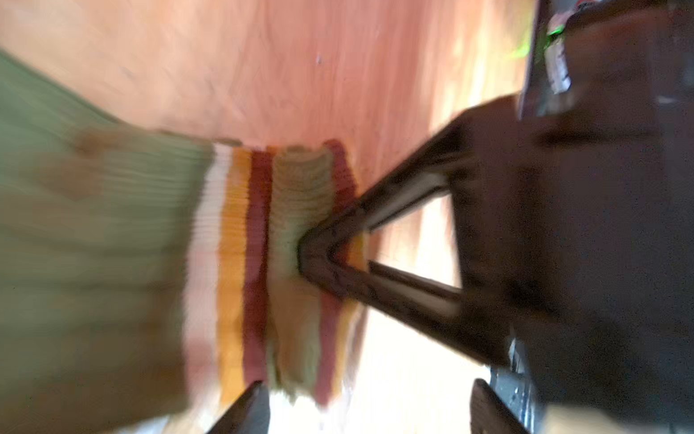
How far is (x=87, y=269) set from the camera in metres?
0.100

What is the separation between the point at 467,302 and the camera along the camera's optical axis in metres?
0.075

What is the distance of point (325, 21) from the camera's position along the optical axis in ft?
0.459

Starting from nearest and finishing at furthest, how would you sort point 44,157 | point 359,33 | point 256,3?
point 44,157, point 256,3, point 359,33

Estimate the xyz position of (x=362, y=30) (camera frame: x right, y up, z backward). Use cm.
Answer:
(0.8, 8.6, -15.0)

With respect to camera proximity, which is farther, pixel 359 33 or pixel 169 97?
pixel 359 33

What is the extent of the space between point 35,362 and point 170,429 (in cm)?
4.6

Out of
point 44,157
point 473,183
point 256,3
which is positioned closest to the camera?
point 473,183

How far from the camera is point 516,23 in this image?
0.218 meters

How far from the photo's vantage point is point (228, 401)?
120 mm

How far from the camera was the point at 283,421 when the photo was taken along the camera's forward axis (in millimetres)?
132

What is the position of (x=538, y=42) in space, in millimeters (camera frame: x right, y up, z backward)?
(154, 130, -233)

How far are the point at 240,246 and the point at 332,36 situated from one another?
9.8cm

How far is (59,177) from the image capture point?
0.096 m

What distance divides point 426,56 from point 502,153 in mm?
128

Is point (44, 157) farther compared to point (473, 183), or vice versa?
point (44, 157)

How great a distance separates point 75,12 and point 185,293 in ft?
0.291

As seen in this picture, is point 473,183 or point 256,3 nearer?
point 473,183

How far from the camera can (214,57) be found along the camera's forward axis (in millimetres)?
117

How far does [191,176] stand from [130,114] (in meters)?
0.025

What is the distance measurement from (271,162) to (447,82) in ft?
0.395

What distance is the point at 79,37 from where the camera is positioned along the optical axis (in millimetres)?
99

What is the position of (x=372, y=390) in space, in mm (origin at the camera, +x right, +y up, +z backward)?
(14, -86, -156)
